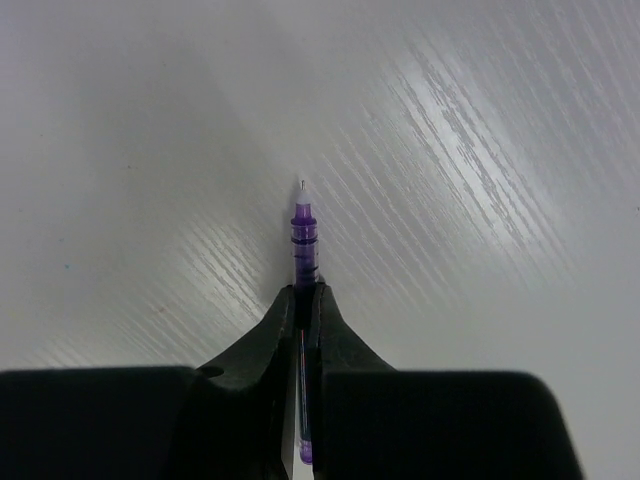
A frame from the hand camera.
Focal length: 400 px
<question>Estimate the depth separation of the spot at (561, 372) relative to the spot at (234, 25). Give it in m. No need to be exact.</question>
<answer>0.04</answer>
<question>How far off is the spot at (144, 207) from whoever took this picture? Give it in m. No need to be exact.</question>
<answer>0.14</answer>
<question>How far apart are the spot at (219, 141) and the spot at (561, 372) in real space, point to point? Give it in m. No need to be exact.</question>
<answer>0.16</answer>
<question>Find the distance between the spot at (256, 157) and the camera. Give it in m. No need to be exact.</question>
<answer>0.13</answer>
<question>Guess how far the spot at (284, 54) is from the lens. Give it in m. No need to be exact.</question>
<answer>0.12</answer>
